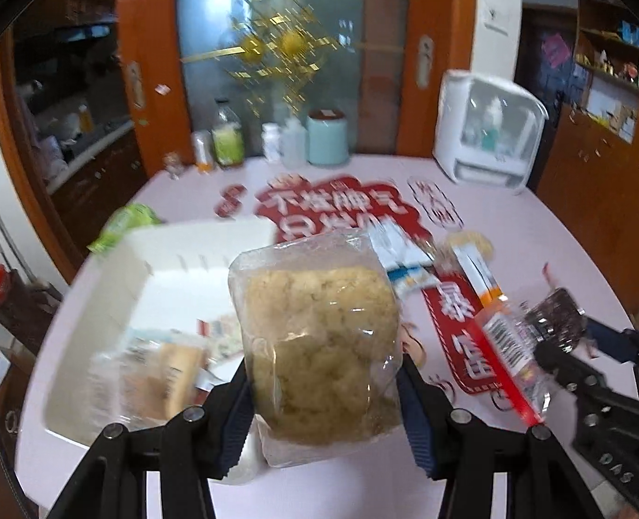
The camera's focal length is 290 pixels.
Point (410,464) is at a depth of 0.223 meters.
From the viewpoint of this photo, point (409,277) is 0.389 meters away.
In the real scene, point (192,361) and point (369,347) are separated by 0.265 meters, point to point.
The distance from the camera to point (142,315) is 0.360 meters.
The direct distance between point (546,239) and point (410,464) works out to 0.588 meters.
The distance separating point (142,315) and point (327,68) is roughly 0.713 meters.
